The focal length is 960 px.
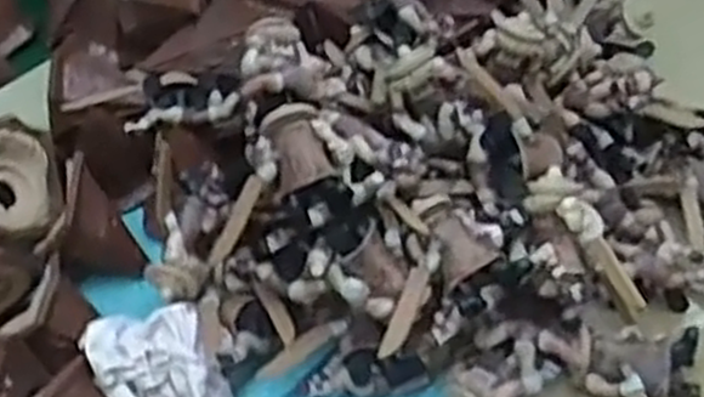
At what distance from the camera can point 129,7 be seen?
22.72 inches

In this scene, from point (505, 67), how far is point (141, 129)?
196 millimetres

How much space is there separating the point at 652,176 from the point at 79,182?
317mm

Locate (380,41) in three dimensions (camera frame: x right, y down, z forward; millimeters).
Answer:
(16, -88, 538)

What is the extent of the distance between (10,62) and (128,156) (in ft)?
0.524

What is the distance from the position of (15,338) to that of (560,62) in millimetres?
325

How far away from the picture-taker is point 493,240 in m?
0.452

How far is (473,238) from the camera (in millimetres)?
454

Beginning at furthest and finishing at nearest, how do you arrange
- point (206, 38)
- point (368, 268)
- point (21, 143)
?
point (206, 38)
point (21, 143)
point (368, 268)

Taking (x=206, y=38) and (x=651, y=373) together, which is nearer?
(x=651, y=373)

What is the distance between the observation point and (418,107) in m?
0.513

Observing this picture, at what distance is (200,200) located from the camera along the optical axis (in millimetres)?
463

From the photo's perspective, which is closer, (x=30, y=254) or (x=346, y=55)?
(x=30, y=254)

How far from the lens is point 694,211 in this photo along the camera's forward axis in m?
0.537

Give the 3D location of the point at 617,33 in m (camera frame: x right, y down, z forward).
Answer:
(0.161, -0.102, 0.607)

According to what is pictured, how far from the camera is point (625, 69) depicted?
0.561 m

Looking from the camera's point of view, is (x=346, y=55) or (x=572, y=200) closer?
(x=572, y=200)

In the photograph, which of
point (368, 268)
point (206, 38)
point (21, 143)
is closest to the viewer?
point (368, 268)

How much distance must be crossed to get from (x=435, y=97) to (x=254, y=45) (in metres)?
0.101

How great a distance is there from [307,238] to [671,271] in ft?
0.638

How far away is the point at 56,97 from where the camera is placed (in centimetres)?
52.2

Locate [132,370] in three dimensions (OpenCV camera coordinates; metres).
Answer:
(-0.097, 0.077, 0.423)

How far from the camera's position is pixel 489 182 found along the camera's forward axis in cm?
47.4
